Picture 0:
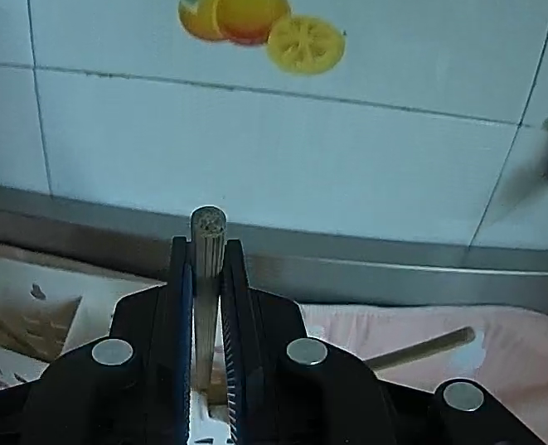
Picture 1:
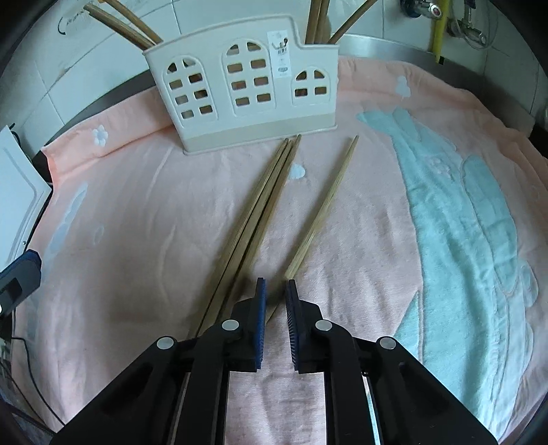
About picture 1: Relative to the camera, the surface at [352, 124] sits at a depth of 9.1 inches.
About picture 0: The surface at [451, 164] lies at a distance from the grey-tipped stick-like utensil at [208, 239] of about 10.3 inches.
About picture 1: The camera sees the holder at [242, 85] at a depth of 6.6 inches.
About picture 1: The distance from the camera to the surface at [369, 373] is 2.4 inches.
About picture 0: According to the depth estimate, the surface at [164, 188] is 14.2 inches from the camera.
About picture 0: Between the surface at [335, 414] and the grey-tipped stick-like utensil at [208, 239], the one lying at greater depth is the grey-tipped stick-like utensil at [208, 239].
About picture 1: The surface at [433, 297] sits 4.3 inches from the camera.
